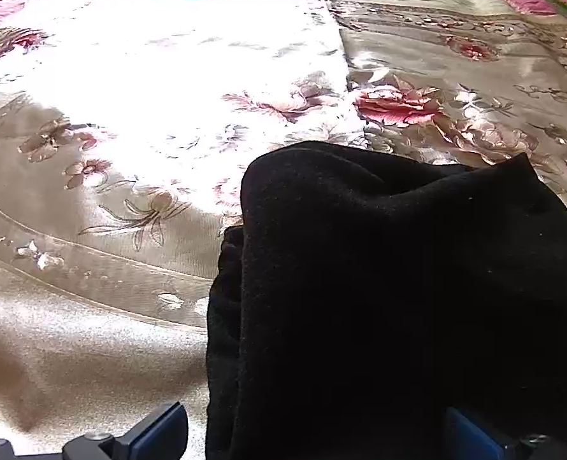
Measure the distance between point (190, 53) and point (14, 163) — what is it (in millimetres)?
270

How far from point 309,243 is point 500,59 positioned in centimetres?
61.8

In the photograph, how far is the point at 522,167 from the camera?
0.731 ft

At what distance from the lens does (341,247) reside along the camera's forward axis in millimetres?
147

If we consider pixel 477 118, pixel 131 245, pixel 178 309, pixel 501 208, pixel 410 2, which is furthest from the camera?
pixel 410 2

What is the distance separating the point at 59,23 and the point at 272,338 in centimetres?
78.7

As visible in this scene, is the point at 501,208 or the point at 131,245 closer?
the point at 501,208

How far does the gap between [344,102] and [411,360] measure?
1.110 ft

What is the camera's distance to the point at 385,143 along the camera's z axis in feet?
1.25

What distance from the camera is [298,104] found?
1.417 ft

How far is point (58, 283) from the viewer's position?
0.24 m

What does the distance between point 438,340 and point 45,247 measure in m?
0.23

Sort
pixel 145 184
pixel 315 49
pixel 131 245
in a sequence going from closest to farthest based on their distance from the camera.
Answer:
pixel 131 245
pixel 145 184
pixel 315 49

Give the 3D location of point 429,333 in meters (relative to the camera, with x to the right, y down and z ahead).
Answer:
(0.048, 0.034, 0.149)

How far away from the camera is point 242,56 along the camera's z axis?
1.724 ft

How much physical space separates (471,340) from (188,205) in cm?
19.4

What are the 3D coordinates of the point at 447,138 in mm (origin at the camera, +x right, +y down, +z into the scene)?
(142, -84, 395)

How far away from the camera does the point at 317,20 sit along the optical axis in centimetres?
64.4

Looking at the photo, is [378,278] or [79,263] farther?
[79,263]

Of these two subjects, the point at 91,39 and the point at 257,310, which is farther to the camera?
the point at 91,39

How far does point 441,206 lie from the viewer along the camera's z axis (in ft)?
0.56

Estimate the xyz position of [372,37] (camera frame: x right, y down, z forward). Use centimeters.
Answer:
(11.6, -26.8, 60.6)

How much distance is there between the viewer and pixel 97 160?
1.099 ft
